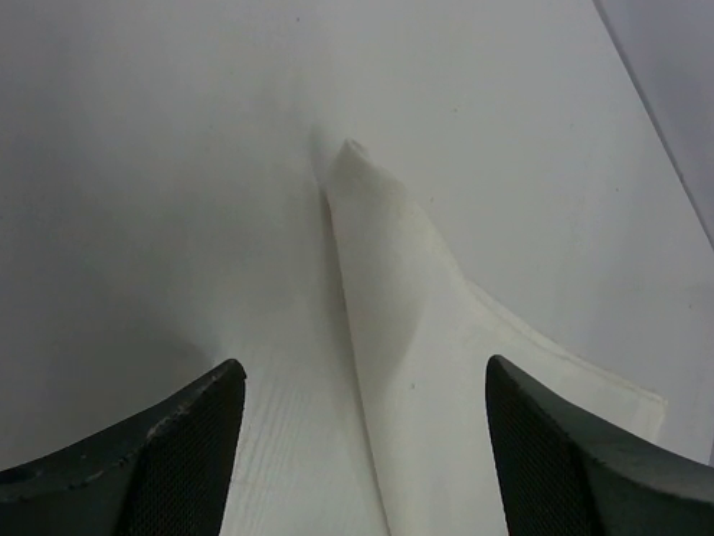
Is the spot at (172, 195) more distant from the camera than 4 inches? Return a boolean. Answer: true
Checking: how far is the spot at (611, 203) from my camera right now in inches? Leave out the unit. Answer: 14.2
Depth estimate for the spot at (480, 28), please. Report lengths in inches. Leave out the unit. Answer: 9.2
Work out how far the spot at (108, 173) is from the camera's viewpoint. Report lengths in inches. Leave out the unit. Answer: 5.1
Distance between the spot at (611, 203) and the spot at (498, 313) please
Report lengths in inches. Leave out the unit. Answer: 5.9
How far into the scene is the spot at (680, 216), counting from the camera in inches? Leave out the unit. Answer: 19.2
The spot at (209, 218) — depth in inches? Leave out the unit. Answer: 5.9
